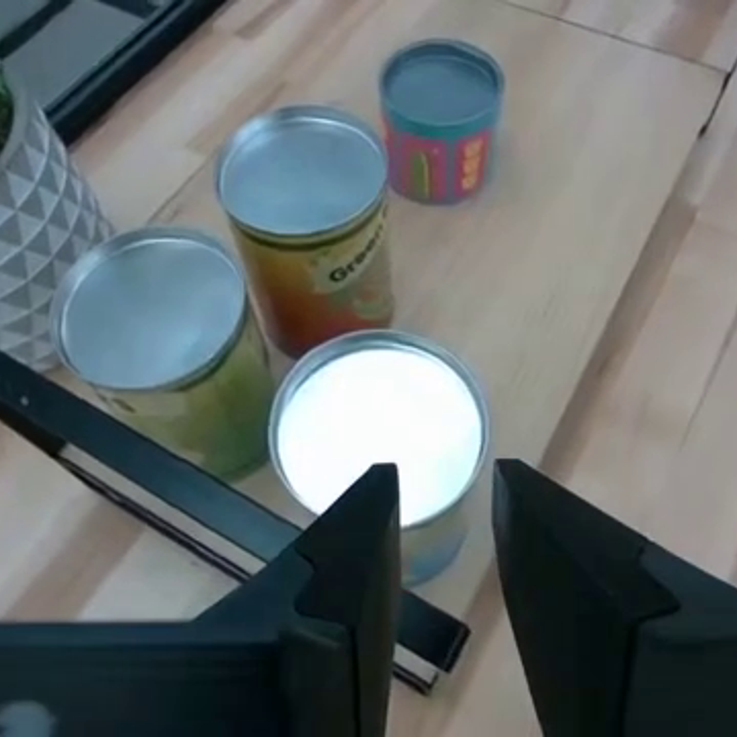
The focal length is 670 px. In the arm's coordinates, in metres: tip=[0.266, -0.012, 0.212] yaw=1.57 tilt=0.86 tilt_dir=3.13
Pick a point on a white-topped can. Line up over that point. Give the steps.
White-topped can: pixel (379, 402)
Going straight down, the gripper lands at: (404, 655)
Gap right in the image ~ -0.011 m
Gap up in the image ~ 0.061 m
Image right, in the arm's axes = (cos(yaw), sin(yaw)) = (cos(1.57), sin(1.57)) = (0.001, 1.000)
Image up, in the arm's axes = (-sin(yaw), cos(yaw)) = (-1.000, 0.001)
Move = gap right * image right + gap up * image up = -0.011 * (0.001, 1.000) + 0.061 * (-1.000, 0.001) = (-0.061, -0.011) m
Target = tip + move = (0.266, -0.012) + (-0.061, -0.011) = (0.205, -0.023) m
Distance to move = sqrt((-0.061)**2 + (-0.011)**2) = 0.062 m
Already lined up (within 0.02 m)? 0.062 >= 0.02, so no
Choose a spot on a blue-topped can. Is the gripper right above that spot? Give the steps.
Blue-topped can: pixel (443, 78)
Going straight down, the gripper lands at: (404, 655)
Gap right in the image ~ 0.023 m
Gap up in the image ~ 0.270 m
Image right, in the arm's axes = (cos(yaw), sin(yaw)) = (cos(1.57), sin(1.57)) = (0.001, 1.000)
Image up, in the arm's axes = (-sin(yaw), cos(yaw)) = (-1.000, 0.001)
Move = gap right * image right + gap up * image up = 0.023 * (0.001, 1.000) + 0.270 * (-1.000, 0.001) = (-0.270, 0.023) m
Target = tip + move = (0.266, -0.012) + (-0.270, 0.023) = (-0.004, 0.011) m
Distance to move = sqrt((-0.270)**2 + 0.023**2) = 0.271 m
Lined up (within 0.02 m)? 0.271 >= 0.02, so no
